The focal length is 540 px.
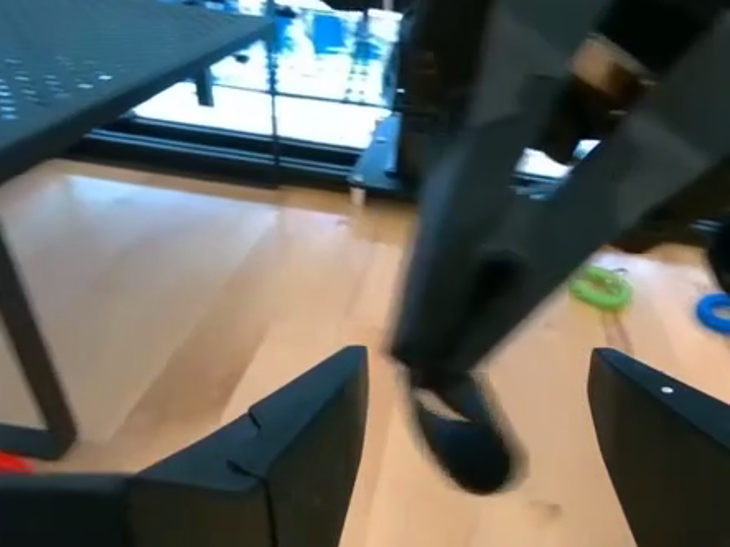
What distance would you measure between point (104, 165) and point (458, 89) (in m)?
0.524

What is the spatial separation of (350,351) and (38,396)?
0.716 feet

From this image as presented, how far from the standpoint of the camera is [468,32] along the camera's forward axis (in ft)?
0.352

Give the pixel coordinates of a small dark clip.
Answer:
(465,452)

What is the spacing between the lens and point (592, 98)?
0.398ft

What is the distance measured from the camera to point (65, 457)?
284mm

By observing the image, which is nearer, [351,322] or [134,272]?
[351,322]

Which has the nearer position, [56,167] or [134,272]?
[134,272]

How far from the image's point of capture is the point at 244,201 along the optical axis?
0.511 meters

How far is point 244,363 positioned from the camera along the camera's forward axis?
13.41 inches

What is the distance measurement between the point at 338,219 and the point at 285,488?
43.4cm

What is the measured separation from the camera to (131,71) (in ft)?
1.001

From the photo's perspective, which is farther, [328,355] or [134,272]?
[134,272]

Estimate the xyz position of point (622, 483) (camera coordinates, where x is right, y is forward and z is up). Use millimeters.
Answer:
(44, 87, -36)

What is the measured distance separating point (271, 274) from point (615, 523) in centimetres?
28.6

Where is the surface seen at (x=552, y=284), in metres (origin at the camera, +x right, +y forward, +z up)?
(0.029, 0.079, -0.002)

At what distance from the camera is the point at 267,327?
1.212ft

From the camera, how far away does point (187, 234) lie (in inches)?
18.15
